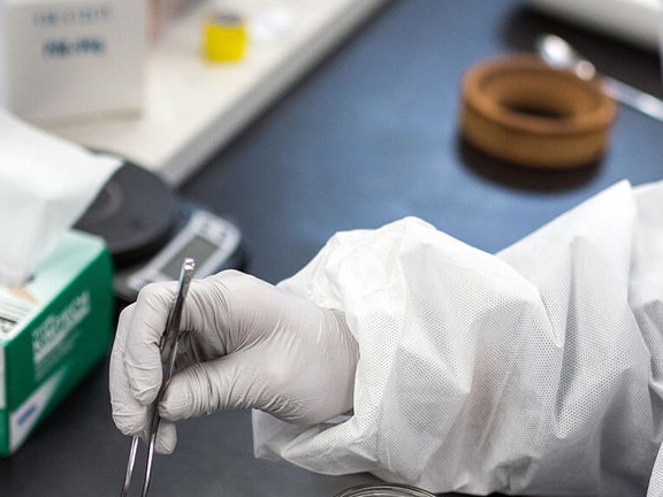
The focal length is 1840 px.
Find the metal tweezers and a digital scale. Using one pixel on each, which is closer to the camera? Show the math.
Metal tweezers: at (131, 459), depth ≈ 87.5 cm
Digital scale: at (155, 232), depth ≈ 112.6 cm
Comparison: 87.5 < 112.6
Answer: metal tweezers
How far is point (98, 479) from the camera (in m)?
0.998
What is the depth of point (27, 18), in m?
1.191
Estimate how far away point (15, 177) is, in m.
1.004
